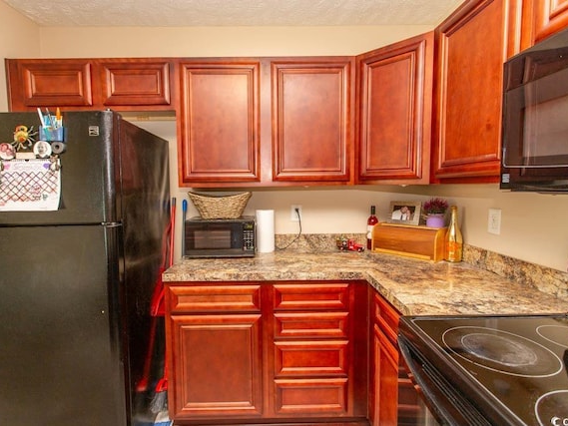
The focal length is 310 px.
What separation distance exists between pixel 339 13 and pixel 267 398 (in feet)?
7.52

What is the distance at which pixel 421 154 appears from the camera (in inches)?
63.9

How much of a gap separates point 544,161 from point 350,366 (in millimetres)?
1296

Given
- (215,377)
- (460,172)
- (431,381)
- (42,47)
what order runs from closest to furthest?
(431,381) → (460,172) → (215,377) → (42,47)

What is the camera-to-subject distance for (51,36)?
200cm

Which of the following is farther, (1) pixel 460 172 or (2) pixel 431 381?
(1) pixel 460 172

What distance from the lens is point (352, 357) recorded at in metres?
1.67

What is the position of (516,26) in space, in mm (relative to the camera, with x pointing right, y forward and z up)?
(778, 1084, 626)

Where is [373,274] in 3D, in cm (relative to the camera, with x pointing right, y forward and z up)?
(45, 158, -31)

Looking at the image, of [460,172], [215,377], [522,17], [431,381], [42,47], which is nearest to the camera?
[431,381]

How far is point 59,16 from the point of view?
187cm

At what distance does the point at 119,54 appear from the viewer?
2044 millimetres

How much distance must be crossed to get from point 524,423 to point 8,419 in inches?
76.7

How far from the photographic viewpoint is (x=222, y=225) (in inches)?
73.2

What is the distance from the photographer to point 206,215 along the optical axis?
6.29 ft

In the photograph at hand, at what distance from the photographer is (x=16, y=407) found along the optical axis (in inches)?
53.6

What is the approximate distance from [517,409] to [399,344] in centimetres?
43

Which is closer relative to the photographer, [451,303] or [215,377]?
[451,303]

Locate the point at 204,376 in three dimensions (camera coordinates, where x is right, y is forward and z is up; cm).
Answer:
(-43, 165, -87)

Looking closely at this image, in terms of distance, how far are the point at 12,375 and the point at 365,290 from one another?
5.60 feet

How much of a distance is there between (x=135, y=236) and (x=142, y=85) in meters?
0.90

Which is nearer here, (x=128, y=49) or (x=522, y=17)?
(x=522, y=17)

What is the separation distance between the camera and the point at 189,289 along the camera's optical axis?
161 centimetres
